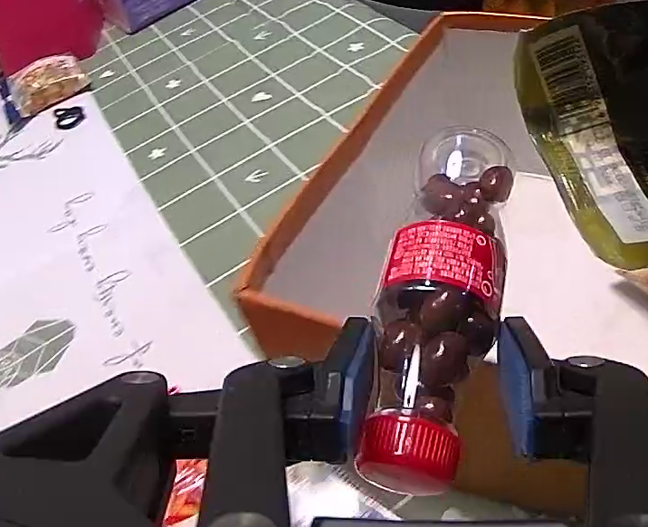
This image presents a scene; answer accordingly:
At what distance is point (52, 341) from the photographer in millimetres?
417

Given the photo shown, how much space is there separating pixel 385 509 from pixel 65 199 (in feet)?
1.21

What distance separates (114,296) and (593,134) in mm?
348

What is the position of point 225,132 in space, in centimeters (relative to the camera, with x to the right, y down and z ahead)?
(-8.0, -10.2, 53.2)

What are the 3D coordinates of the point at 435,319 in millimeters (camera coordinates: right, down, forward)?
(24, 12, 143)

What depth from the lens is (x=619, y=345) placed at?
0.32 m

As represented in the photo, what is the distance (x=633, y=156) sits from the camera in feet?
0.49

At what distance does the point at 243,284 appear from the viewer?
24.9cm

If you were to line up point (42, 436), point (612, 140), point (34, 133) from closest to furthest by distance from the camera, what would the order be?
point (42, 436), point (612, 140), point (34, 133)

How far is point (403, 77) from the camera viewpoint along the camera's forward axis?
33.3 centimetres

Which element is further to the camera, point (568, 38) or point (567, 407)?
point (568, 38)

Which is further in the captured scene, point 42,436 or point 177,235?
point 177,235

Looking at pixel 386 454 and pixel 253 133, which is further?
pixel 253 133

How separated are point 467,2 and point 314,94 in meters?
0.24

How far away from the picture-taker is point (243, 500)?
73mm

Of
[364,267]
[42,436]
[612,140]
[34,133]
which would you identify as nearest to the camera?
[42,436]

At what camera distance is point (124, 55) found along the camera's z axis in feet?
2.24

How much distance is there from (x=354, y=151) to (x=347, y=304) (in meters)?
0.07

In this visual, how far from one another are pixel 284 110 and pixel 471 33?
21.3 centimetres

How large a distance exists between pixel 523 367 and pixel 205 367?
281 millimetres

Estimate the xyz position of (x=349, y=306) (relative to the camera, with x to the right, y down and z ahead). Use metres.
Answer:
(0.012, 0.021, 0.328)

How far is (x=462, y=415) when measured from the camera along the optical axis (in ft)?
0.76

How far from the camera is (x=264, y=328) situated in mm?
253
